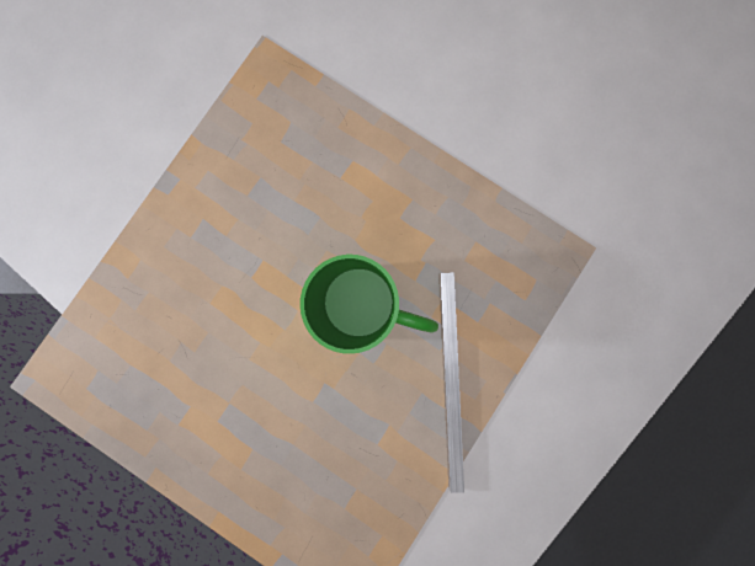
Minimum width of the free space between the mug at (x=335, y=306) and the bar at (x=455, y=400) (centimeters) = 2.6
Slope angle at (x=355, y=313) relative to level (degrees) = 0
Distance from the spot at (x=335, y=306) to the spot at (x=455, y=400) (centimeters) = 14.2
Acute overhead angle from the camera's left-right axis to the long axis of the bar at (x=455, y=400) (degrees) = 88
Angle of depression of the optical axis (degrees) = 87
